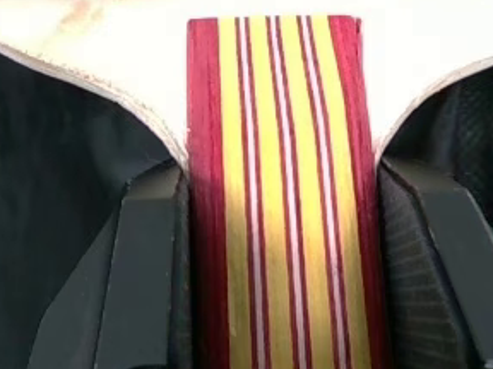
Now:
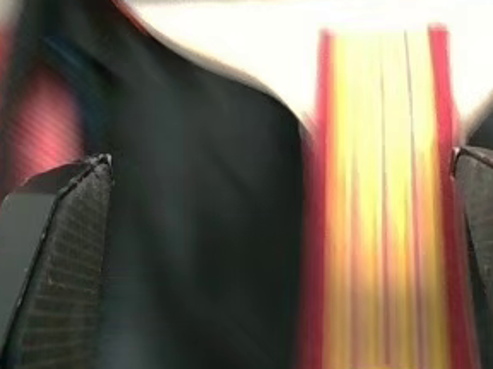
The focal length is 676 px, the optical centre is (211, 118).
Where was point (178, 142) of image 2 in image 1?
out of view
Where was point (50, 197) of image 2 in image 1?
on the gripper
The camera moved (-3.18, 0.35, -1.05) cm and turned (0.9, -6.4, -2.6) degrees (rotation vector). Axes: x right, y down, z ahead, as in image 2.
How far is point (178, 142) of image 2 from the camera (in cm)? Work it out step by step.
In image 1: out of view, so can't triangulate
Depth by eye: about 13.6 cm
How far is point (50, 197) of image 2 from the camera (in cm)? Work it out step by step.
In image 1: it moves with the camera, so can't triangulate
Depth by eye: about 8.1 cm
